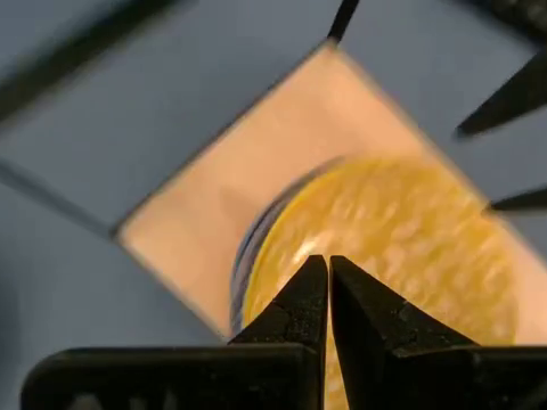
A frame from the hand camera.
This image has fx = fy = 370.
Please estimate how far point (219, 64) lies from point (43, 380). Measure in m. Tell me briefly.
0.290 m or so.
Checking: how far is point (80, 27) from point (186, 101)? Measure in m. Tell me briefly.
About 0.093 m, straight-line.
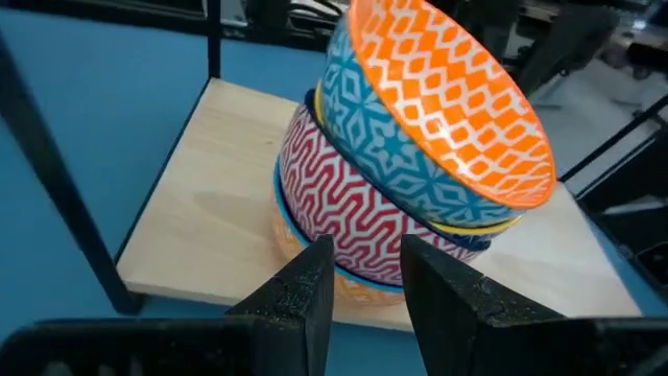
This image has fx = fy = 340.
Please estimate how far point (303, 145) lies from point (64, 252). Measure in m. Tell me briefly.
0.184 m or so.
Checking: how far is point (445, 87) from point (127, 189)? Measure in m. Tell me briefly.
About 0.236 m, straight-line.
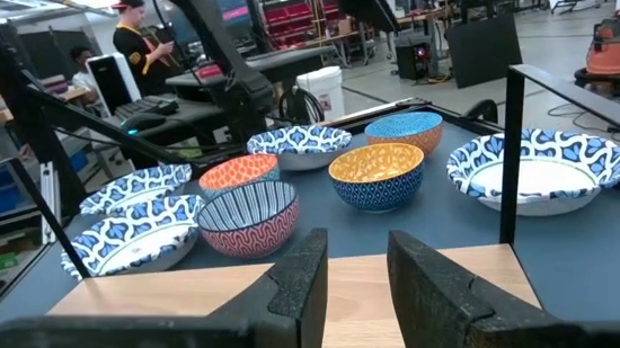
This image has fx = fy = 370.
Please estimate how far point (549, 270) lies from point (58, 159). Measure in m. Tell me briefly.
0.779 m or so.
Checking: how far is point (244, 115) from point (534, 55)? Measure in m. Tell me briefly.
About 4.761 m, straight-line.
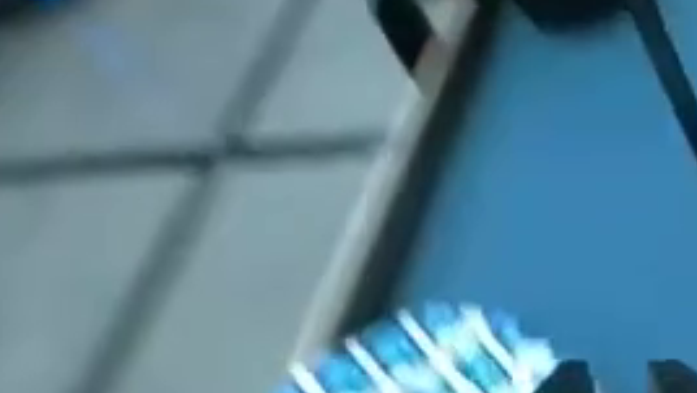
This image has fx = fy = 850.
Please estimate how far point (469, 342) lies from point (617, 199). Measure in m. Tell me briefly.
0.119 m or so.
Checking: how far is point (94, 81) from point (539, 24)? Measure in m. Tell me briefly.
About 2.723 m, straight-line.
